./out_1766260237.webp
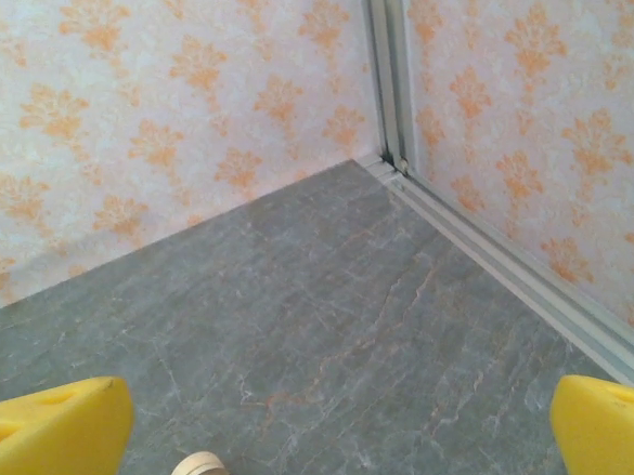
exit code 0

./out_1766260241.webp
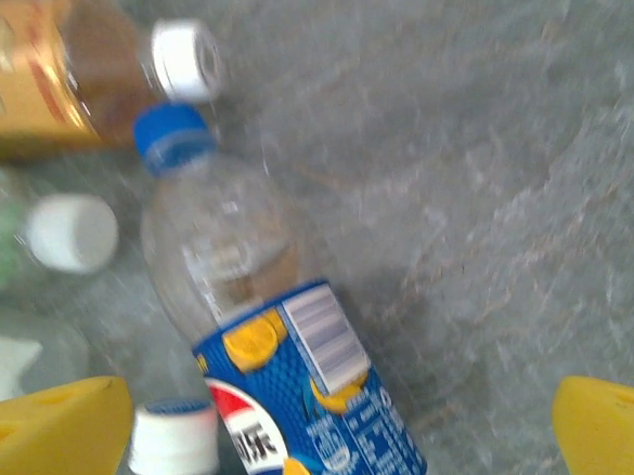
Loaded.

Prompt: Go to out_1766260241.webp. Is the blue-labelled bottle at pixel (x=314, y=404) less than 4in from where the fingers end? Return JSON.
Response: {"estimate": true}

